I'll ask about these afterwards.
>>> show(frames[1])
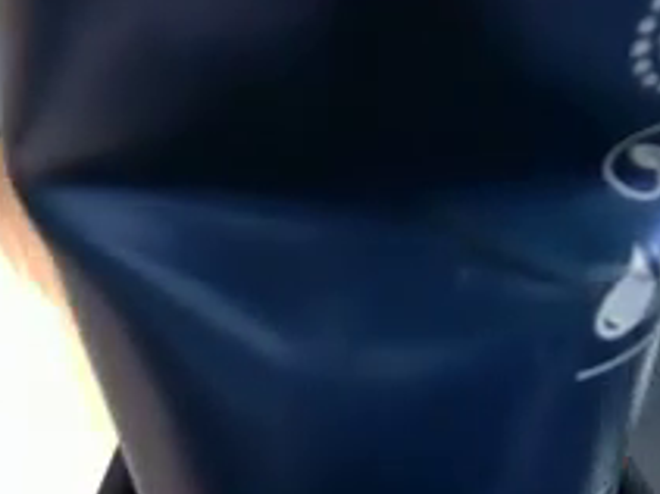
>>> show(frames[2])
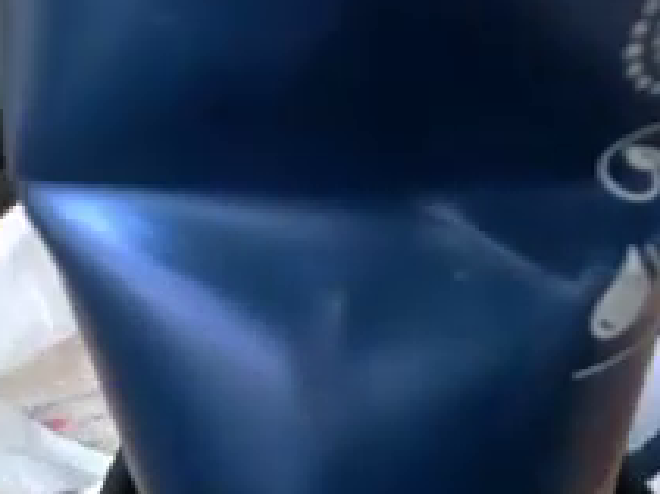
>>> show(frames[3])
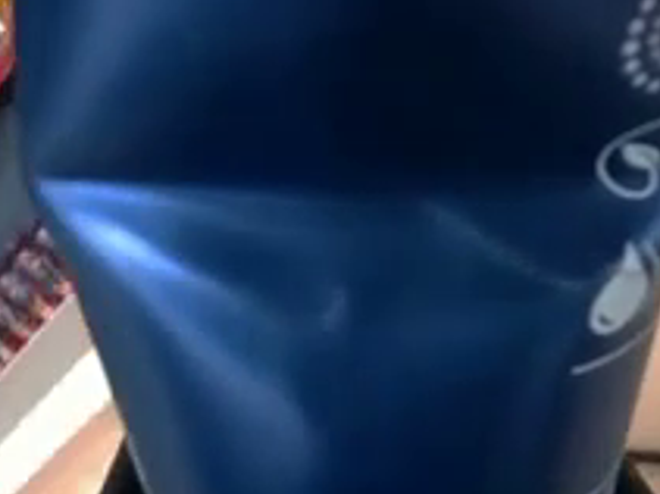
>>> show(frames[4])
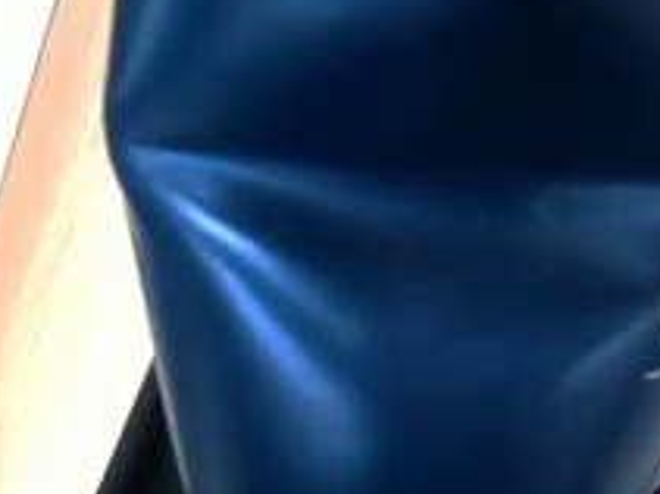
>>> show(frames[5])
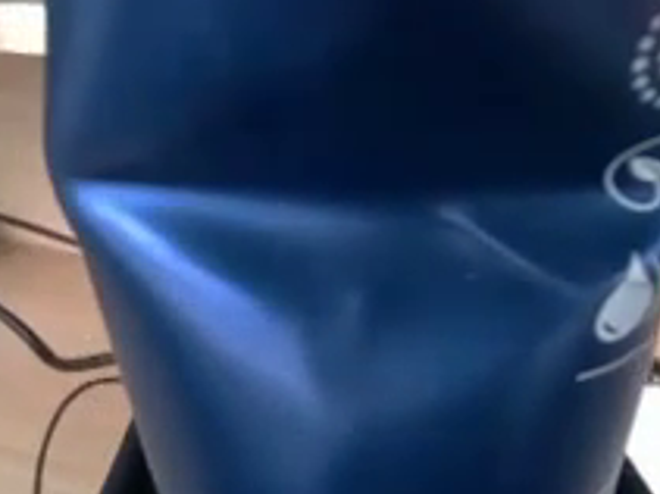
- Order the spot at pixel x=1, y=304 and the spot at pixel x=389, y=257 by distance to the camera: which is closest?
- the spot at pixel x=389, y=257
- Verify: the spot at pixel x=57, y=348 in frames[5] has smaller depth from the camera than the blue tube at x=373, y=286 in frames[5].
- no
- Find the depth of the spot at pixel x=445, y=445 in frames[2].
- roughly 5.2 centimeters
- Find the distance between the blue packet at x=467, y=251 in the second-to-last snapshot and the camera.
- roughly 4.9 centimeters
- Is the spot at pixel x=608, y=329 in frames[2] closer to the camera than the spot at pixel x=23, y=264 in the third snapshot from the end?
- yes
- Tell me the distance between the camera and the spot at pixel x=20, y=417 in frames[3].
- roughly 39.2 centimeters
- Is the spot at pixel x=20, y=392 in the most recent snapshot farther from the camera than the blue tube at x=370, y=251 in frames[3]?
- yes
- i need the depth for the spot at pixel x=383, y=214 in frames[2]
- roughly 4.8 centimeters
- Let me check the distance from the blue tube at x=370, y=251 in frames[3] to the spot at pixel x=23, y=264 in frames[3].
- roughly 190.8 centimeters
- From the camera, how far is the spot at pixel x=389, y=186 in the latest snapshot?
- roughly 4.9 centimeters
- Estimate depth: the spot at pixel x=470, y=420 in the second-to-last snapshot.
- roughly 5.2 centimeters
